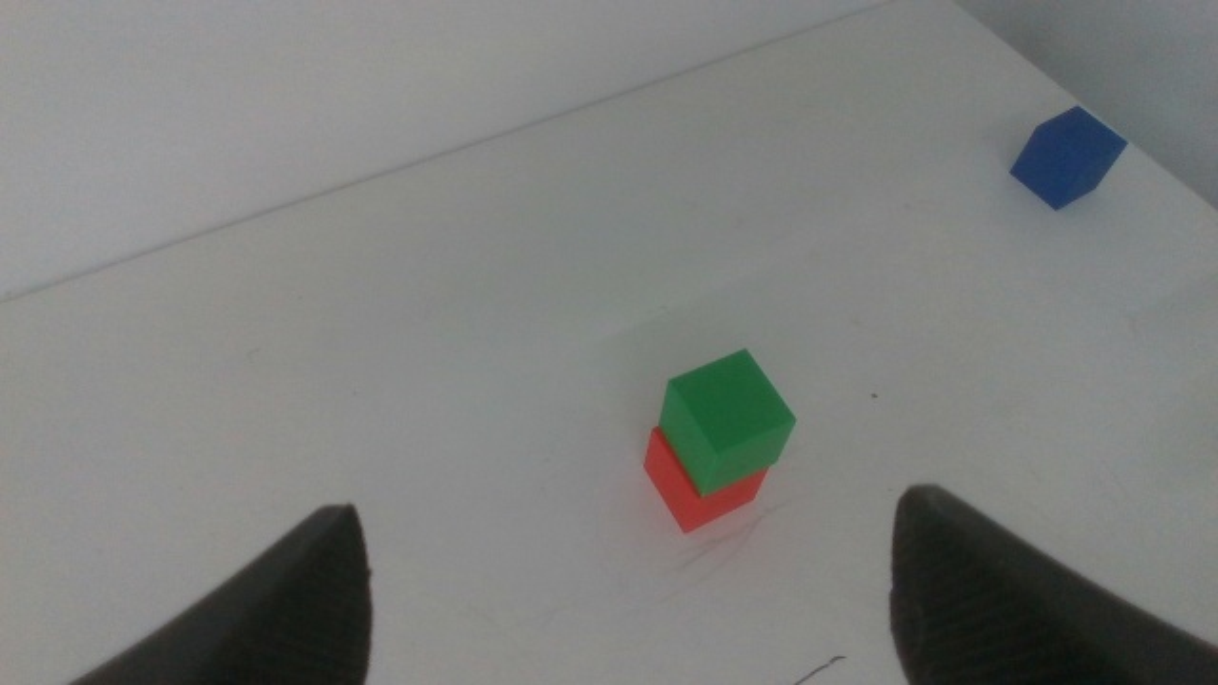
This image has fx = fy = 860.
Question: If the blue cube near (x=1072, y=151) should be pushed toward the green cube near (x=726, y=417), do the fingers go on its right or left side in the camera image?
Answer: right

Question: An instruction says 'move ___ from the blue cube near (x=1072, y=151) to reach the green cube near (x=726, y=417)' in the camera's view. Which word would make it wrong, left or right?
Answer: right

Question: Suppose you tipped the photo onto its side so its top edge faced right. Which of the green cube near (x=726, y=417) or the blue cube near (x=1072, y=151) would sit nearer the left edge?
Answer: the green cube

